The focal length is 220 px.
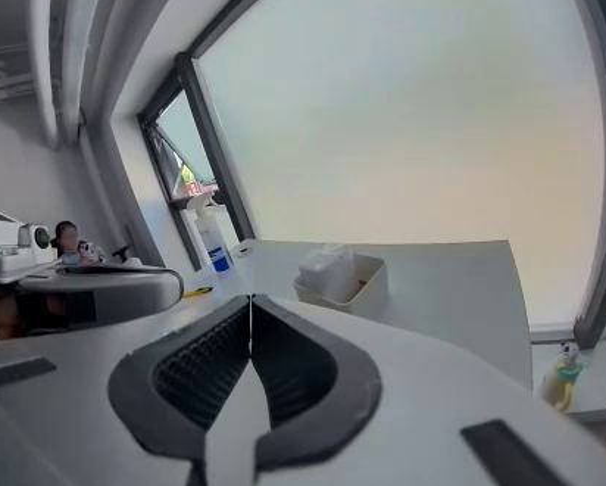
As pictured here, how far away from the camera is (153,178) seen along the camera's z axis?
1.54 metres

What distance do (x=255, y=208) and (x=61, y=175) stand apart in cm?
231.1

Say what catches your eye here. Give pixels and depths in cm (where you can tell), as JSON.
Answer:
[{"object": "container", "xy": [361, 290]}, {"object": "packet", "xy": [324, 262], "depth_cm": 37.0}]

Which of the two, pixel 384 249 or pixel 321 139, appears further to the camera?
pixel 321 139

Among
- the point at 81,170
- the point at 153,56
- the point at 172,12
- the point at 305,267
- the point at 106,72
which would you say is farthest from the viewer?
the point at 81,170

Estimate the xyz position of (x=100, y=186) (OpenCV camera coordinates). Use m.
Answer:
(-1.985, -0.475, 1.585)

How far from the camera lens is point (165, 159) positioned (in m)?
1.57

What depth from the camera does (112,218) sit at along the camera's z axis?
1729mm

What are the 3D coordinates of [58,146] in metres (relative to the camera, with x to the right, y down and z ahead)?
(-2.580, -0.897, 1.322)

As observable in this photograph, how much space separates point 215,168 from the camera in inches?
43.46

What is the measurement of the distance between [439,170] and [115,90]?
1844mm

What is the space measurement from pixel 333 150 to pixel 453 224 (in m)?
0.53

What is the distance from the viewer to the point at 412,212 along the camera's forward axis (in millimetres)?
826

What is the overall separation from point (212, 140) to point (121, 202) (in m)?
1.56

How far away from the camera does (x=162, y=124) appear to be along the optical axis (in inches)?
56.03

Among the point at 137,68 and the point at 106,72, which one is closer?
the point at 137,68

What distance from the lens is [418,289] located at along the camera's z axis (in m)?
0.40

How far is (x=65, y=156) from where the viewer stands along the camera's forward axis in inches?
56.33
